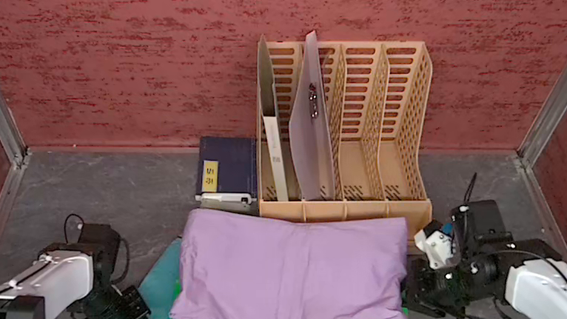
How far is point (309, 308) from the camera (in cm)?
85.9
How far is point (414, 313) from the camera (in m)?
0.834
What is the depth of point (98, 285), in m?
0.726
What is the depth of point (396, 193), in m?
1.159
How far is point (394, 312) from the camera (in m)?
0.802
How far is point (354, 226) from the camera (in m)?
0.904
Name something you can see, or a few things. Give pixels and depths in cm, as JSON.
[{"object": "dark blue book", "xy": [226, 163], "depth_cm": 120.1}, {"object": "white booklet in organizer", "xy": [275, 155], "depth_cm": 92.4}]
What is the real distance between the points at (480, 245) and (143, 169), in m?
0.751
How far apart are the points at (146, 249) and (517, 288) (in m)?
0.677
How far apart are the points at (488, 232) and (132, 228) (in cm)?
67.8
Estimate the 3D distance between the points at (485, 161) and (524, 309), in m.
0.686
